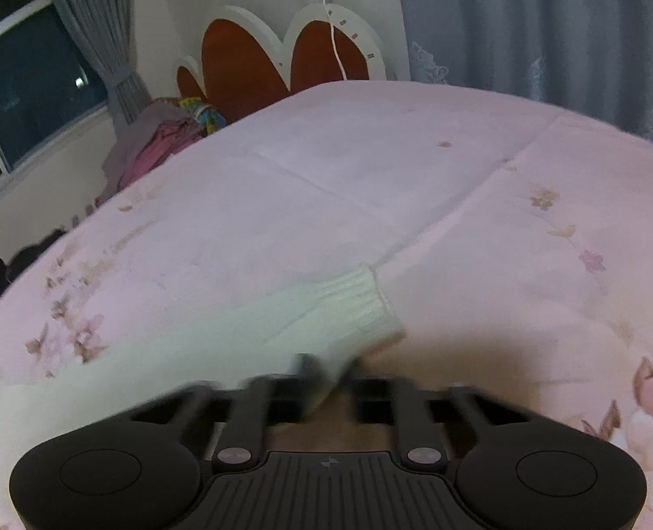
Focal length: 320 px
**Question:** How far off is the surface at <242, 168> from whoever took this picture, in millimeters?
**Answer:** ~360 millimeters

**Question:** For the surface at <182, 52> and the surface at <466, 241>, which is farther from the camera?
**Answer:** The surface at <182, 52>

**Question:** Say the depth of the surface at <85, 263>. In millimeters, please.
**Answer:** ~307 millimeters

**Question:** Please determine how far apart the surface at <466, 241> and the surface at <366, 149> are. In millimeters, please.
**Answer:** ~172 millimeters

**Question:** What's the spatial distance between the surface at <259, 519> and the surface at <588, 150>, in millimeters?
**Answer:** ~390 millimeters

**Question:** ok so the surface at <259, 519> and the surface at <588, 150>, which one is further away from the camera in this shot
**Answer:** The surface at <588, 150>

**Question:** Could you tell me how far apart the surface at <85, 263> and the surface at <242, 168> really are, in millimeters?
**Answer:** ~225 millimeters

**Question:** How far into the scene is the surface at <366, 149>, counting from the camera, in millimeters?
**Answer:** ~319 millimeters

